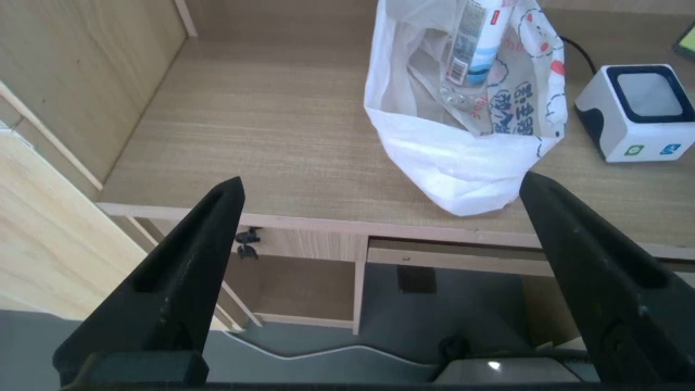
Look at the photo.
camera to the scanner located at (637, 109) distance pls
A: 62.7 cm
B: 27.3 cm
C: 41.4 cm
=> C
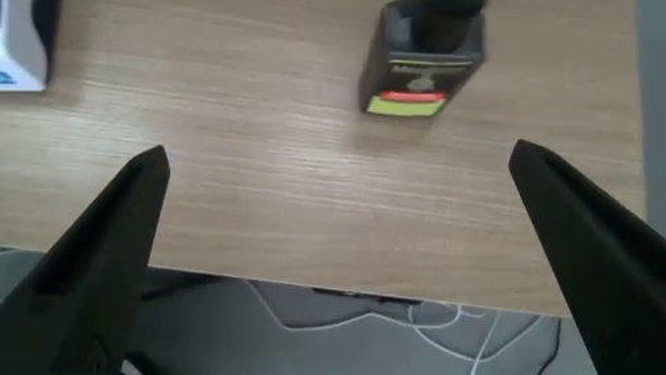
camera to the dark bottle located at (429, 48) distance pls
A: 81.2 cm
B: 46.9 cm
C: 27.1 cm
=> C
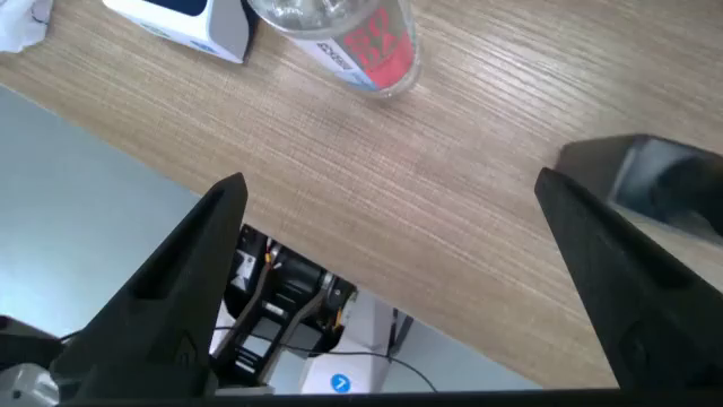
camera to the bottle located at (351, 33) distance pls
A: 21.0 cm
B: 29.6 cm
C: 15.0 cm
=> C
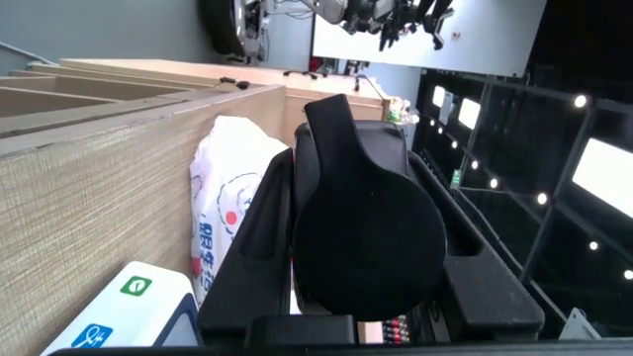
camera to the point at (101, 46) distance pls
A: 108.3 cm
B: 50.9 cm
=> A
